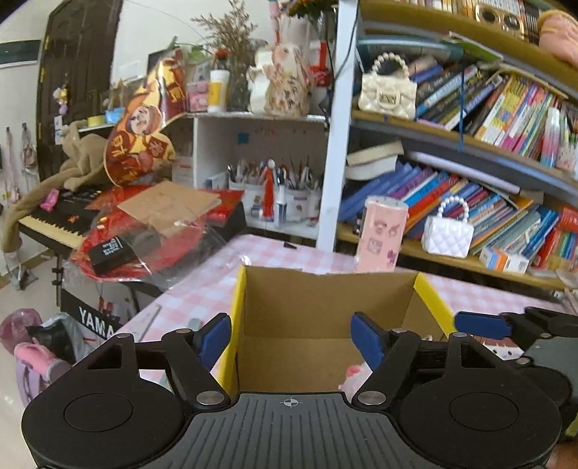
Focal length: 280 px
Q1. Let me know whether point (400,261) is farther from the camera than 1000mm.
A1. no

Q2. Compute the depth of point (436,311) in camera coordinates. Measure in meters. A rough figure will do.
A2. 0.28

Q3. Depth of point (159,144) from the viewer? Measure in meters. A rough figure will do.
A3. 0.69

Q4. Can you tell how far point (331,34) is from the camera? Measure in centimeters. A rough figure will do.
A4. 58

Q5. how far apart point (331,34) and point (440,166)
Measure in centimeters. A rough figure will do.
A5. 44

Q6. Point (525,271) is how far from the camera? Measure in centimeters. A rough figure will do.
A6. 53

